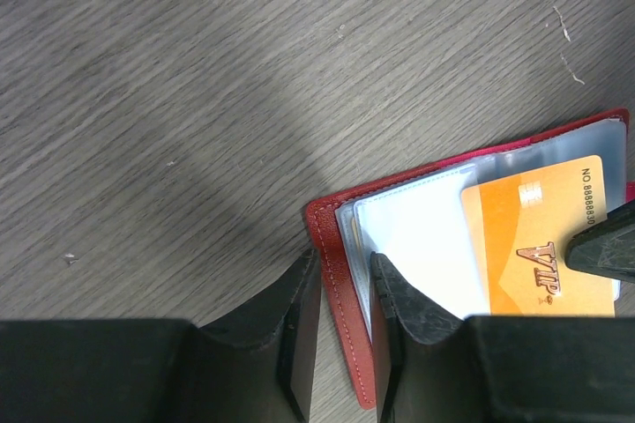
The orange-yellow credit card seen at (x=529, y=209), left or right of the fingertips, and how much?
8.0 centimeters to the right
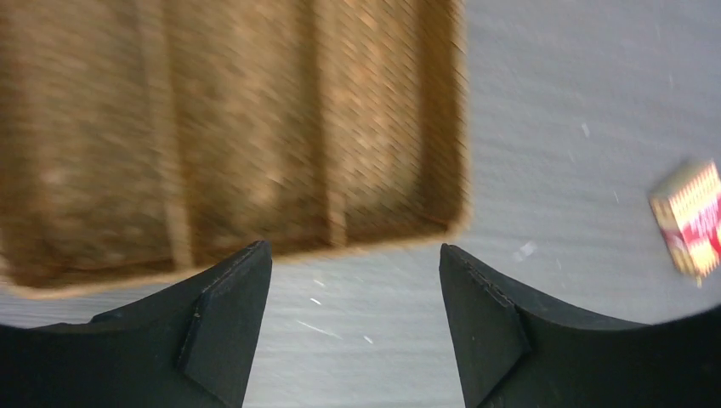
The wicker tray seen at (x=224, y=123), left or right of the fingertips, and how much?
8.7 centimeters to the left
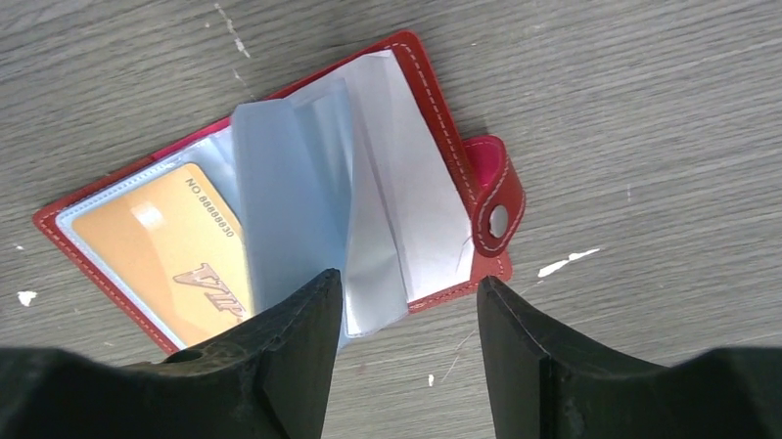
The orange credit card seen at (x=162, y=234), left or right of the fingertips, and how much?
9.0 centimeters to the left
